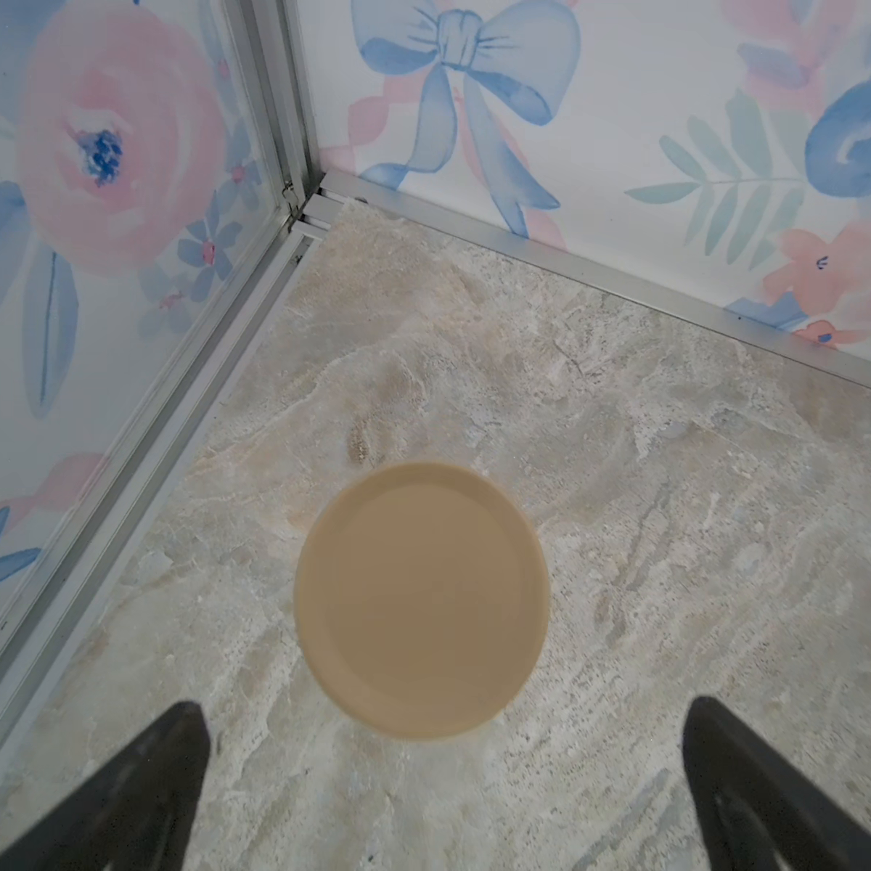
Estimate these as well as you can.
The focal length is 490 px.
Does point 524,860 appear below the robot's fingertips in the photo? Yes.
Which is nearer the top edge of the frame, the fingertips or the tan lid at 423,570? The tan lid at 423,570.
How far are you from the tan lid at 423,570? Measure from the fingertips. 6.2 cm.
